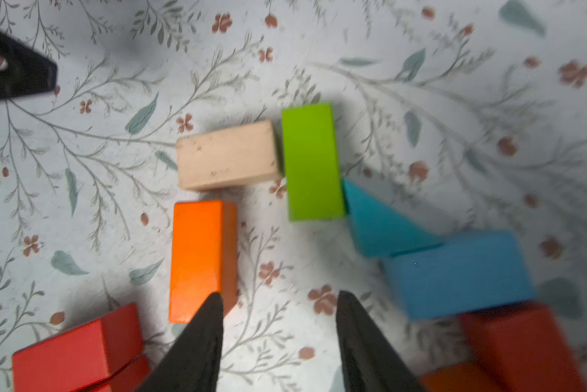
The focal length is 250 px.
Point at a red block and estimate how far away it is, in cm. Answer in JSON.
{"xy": [517, 342], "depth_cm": 11.1}
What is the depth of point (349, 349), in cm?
8.4
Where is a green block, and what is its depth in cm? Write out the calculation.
Position in the image: (315, 195)
Edges: (284, 165), (337, 160)
Size in pixels = √((337 - 284)² + (165 - 160)²) = 53 px
Actual size ≈ 2.9 cm
Depth = focal length · actual size / size in pixels = 250 · 2.9 / 53 = 13.7 cm
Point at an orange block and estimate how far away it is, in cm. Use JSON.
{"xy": [203, 272], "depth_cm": 13.4}
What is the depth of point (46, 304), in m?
0.173
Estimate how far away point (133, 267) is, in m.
0.170
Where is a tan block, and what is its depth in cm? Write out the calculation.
Position in the image: (231, 156)
Edges: (178, 166), (275, 149)
Size in pixels = √((275 - 178)² + (166 - 149)²) = 98 px
Actual size ≈ 5.8 cm
Depth = focal length · actual size / size in pixels = 250 · 5.8 / 98 = 14.8 cm
